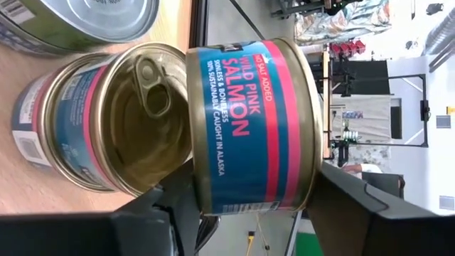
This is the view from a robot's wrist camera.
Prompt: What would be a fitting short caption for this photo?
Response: Gripper holding a salmon can

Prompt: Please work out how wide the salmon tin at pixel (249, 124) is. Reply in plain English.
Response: The salmon tin at pixel (249, 124) is approximately 4.5 centimeters in width.

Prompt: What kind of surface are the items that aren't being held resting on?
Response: They are on a light brown, wood-like surface.

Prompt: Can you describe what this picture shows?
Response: A dark gripper holds a blue and pink labelled can of wild pink salmon beside other cans, with a cluttered room in the background.

